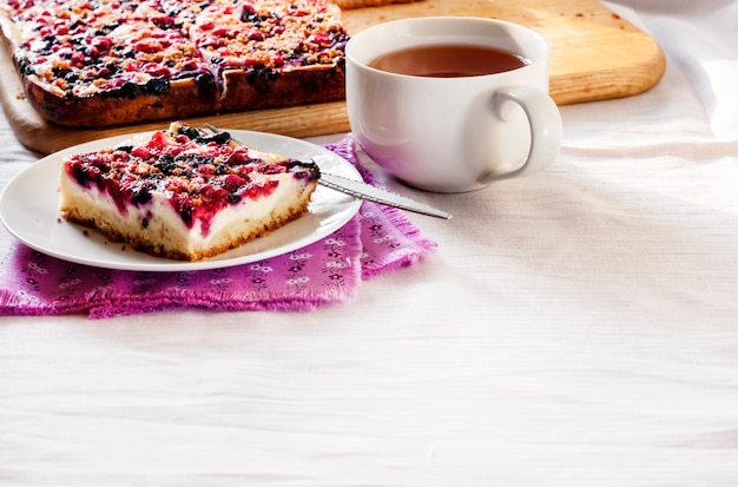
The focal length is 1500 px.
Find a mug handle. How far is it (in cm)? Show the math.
Pixel: (538, 126)
Edges: (527, 86), (539, 170)
Size in pixels = √((539 - 527)² + (170 - 86)²) = 85 px
Real size ≈ 4.2 cm
Depth = focal length × real size / size in pixels = 1500 × 4.2 / 85 = 74.1 cm
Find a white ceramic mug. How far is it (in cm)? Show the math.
Pixel: (453, 106)
Edges: (347, 87), (559, 125)
Size in pixels = √((559 - 347)² + (125 - 87)²) = 215 px
Real size ≈ 11.0 cm
Depth = focal length × real size / size in pixels = 1500 × 11.0 / 215 = 76.7 cm
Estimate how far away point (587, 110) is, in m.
0.92
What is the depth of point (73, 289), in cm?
69.6
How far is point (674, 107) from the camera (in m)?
0.92
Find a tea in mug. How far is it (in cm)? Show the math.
Pixel: (448, 61)
Edges: (369, 63), (529, 61)
Size in pixels = √((529 - 369)² + (63 - 61)²) = 160 px
Real size ≈ 8.7 cm
Depth = focal length × real size / size in pixels = 1500 × 8.7 / 160 = 81.6 cm
